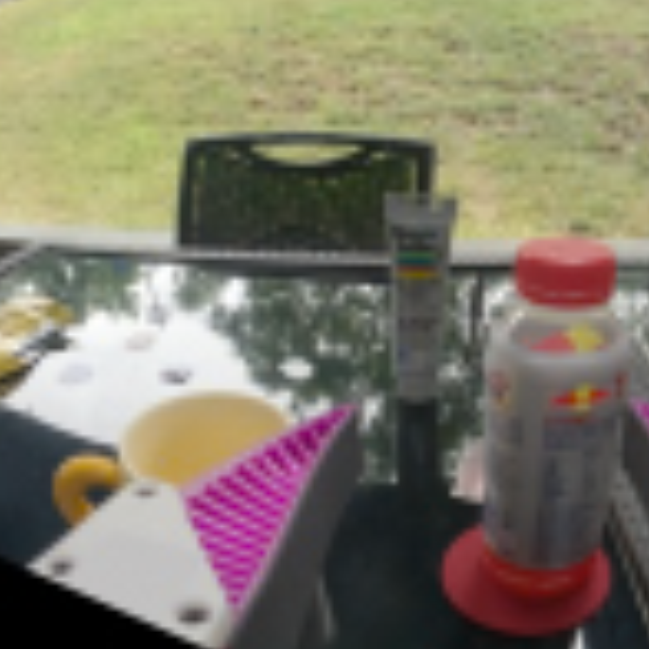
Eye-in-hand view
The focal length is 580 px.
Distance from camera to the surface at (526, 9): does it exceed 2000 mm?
Yes

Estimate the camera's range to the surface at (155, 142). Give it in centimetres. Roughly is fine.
332 cm

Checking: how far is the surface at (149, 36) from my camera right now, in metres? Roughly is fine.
3.89 m

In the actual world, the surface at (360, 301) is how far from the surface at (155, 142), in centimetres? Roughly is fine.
305 cm

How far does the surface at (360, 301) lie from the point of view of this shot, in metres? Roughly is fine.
0.66 m

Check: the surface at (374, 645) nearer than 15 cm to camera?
No

